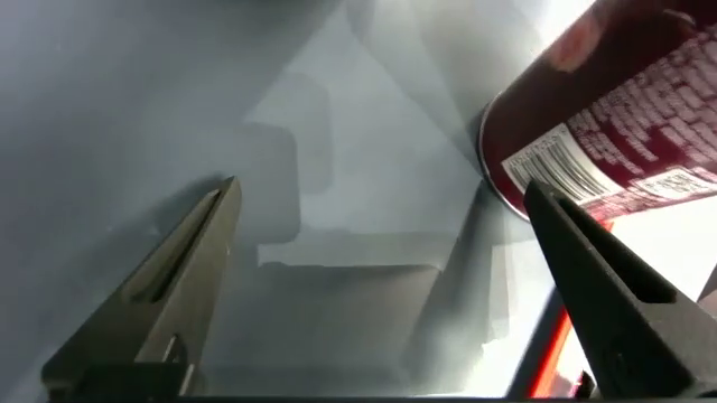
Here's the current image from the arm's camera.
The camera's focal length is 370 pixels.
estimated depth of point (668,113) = 7.6 cm
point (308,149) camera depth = 14.2 cm
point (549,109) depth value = 10.5 cm
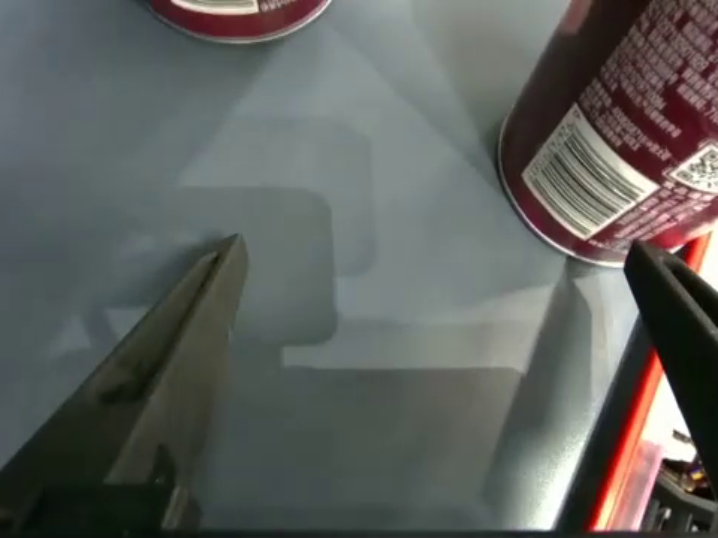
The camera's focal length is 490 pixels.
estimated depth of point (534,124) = 11.7 cm
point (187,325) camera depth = 9.7 cm
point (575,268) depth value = 13.8 cm
